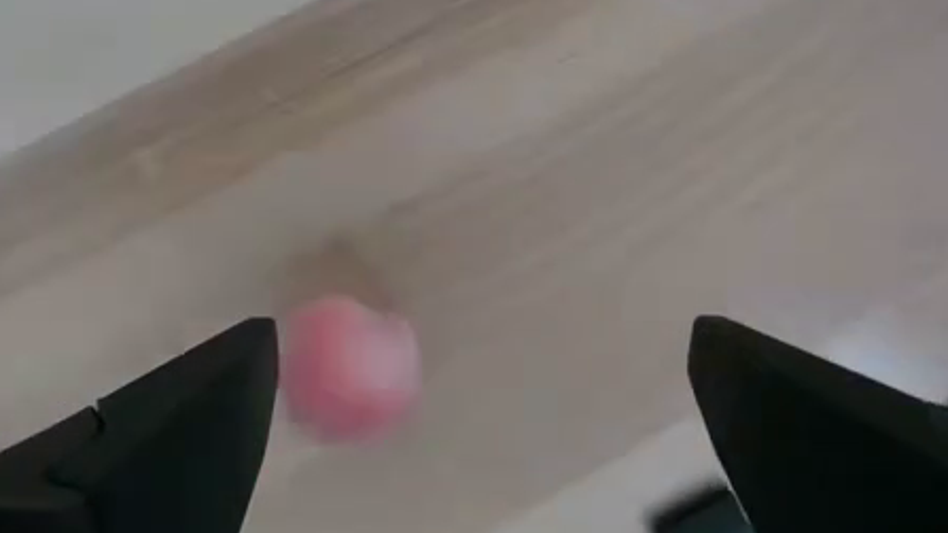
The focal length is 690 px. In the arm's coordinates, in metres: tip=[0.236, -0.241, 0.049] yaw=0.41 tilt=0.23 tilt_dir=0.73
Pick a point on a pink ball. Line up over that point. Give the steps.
Pink ball: at (353, 368)
Going straight down, the gripper lands at: (418, 248)
Offset right in the image ≈ -0.019 m
Offset up in the image ≈ -0.018 m
Image right, in the arm's axes = (cos(yaw), sin(yaw)) = (cos(0.41), sin(0.41)) = (0.917, 0.399)
Image up, in the arm's axes = (-sin(yaw), cos(yaw)) = (-0.399, 0.917)
Move = offset right × image right + offset up × image up = -0.019 × (0.917, 0.399) + (-0.018) × (-0.399, 0.917) = (-0.010, -0.024) m
New position = tip + move = (0.236, -0.241) + (-0.010, -0.024) = (0.226, -0.265) m
Length of the move = √((-0.010)² + (-0.024)²) = 0.026 m
Lined up before the move (within 0.02 m)? 0.026 ≥ 0.02, so no
